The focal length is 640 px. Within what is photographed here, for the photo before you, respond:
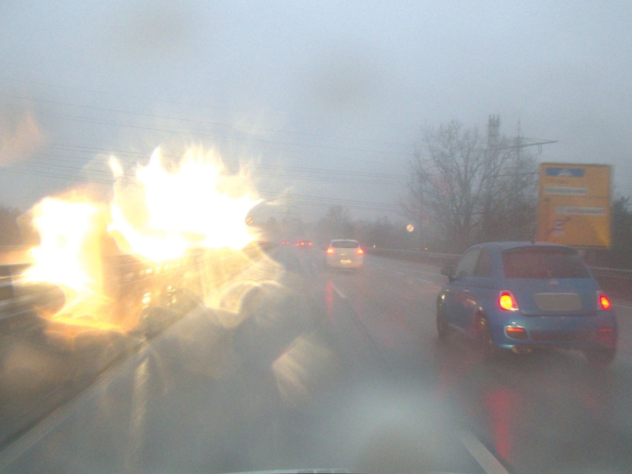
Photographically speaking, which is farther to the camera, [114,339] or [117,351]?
[114,339]

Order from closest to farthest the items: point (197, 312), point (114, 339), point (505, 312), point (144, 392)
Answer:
point (144, 392), point (505, 312), point (114, 339), point (197, 312)

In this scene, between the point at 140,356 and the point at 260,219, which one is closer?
the point at 140,356

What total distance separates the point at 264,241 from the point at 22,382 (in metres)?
46.8

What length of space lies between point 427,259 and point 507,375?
48015 mm

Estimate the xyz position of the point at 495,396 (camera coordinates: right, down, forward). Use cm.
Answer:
(185, 156, 657)

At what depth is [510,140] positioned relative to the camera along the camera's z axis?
26.6 m

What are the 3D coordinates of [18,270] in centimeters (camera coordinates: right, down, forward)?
(-465, 50, 996)

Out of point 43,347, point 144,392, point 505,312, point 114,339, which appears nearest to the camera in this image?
point 144,392

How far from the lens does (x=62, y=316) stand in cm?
784

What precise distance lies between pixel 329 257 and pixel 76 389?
69.4ft

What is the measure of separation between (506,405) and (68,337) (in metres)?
6.02

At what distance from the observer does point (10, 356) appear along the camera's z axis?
7198 millimetres

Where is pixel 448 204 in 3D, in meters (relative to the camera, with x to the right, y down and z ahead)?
(11.13, -2.66, 53.69)

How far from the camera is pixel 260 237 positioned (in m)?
53.4

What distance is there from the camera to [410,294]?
54103 millimetres

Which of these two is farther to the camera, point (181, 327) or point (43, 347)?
point (181, 327)

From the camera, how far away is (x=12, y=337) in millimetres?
6268

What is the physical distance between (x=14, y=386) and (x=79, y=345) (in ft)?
6.63

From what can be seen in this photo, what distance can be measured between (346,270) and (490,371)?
2041 cm

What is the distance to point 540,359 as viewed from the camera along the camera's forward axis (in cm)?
662

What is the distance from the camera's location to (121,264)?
16296 mm

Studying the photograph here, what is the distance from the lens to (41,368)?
740cm
